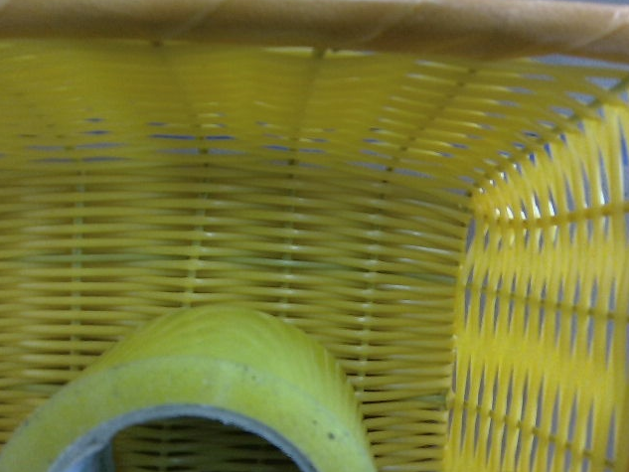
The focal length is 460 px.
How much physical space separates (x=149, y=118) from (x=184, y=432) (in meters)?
0.109

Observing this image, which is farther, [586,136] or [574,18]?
[586,136]

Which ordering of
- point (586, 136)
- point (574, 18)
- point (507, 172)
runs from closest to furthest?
1. point (574, 18)
2. point (586, 136)
3. point (507, 172)

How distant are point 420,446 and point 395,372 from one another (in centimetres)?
3.1

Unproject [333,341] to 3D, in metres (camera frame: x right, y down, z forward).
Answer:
(0.007, 0.038, 0.165)

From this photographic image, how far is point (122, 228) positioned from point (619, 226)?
0.152 metres

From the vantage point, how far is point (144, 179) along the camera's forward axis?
0.159 m

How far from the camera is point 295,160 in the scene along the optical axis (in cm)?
15.8

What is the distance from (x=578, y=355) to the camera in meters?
0.129

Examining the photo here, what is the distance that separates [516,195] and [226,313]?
0.102 metres

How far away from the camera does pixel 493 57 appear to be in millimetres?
109

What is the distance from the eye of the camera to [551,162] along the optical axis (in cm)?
13.5

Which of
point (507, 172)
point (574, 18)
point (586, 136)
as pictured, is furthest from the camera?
point (507, 172)

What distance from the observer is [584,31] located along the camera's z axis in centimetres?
10.4

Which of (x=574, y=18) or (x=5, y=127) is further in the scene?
(x=5, y=127)

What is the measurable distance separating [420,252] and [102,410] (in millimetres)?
109

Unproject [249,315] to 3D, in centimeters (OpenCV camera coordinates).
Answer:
(-2.2, 2.7, 15.5)

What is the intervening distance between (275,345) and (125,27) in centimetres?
9.0

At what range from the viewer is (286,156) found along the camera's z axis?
157 millimetres

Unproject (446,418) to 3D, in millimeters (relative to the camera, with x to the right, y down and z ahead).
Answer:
(49, 67, 169)

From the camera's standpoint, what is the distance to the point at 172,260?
0.530 feet

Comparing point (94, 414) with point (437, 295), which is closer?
point (94, 414)

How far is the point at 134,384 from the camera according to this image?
4.40 inches
